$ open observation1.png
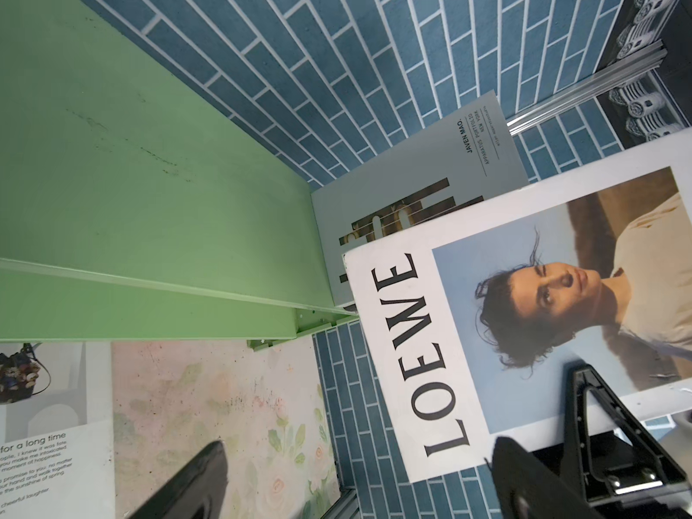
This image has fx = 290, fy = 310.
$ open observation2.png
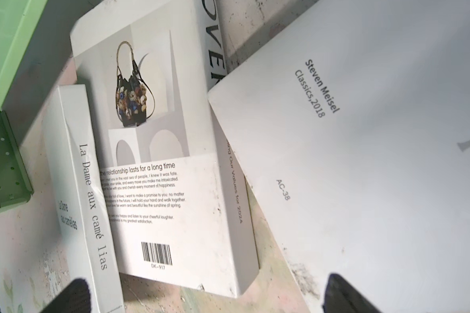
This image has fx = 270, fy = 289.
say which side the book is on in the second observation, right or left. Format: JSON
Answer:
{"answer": "left"}
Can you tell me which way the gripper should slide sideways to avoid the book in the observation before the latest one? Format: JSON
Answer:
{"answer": "left"}
